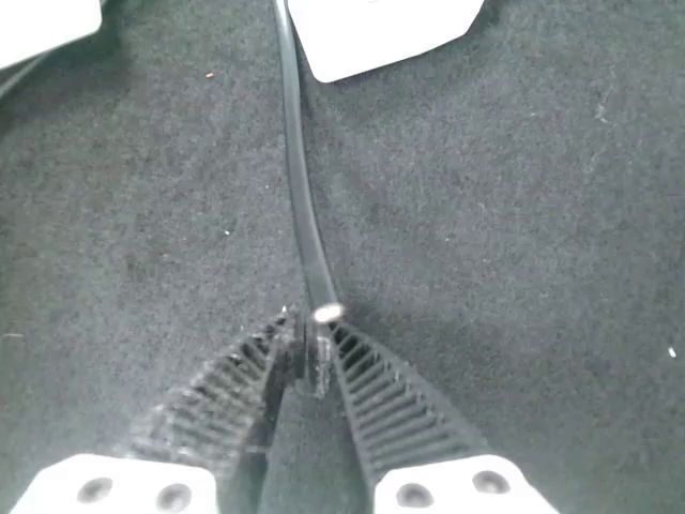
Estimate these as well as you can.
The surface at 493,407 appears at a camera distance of 5.3 inches.
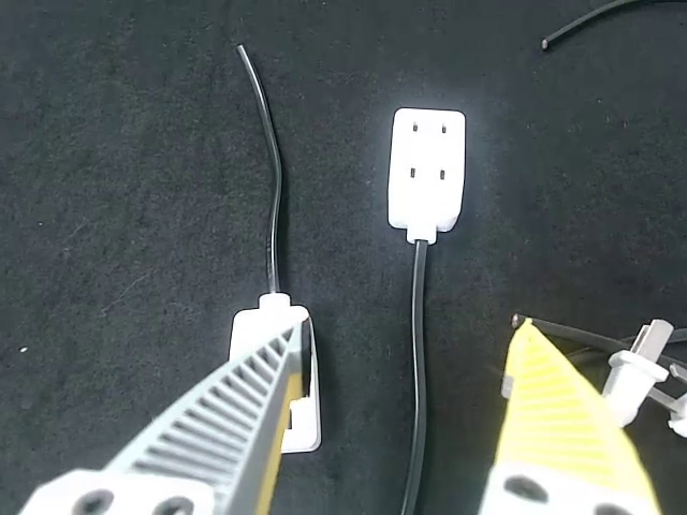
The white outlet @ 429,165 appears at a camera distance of 7.6 inches.
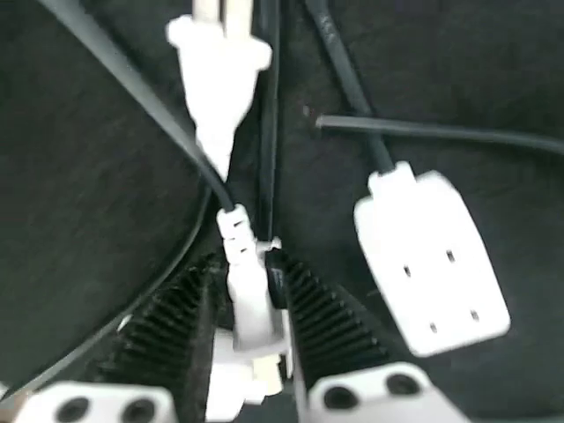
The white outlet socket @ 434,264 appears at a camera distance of 4.5 inches.
